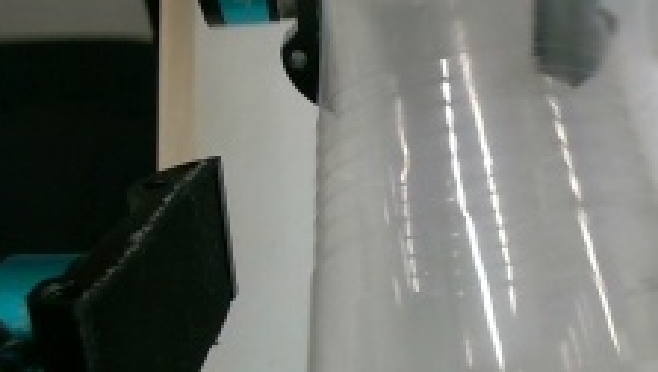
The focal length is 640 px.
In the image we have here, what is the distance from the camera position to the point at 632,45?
0.255 meters

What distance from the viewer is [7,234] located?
0.384m

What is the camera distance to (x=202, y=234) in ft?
0.307

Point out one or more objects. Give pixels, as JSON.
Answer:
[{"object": "cup", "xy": [473, 193]}]

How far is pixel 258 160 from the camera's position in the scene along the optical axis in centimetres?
25.2

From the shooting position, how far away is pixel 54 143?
15.90 inches

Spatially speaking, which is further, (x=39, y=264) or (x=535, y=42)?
(x=535, y=42)

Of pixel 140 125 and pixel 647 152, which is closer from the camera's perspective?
pixel 647 152

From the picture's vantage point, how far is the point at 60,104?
418 mm

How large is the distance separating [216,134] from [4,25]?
1.093 metres

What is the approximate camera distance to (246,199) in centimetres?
24.6

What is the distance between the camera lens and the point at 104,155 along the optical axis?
39.7cm

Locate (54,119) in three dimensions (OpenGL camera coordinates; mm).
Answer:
(-163, 41, -412)

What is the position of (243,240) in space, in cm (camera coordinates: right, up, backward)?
(-3.0, -2.0, -24.0)

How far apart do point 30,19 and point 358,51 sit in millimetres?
1216

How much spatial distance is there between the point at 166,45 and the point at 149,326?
22.0 cm

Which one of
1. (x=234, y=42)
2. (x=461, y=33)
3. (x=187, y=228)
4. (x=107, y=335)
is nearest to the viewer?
(x=107, y=335)

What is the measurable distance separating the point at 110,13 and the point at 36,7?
0.136 m
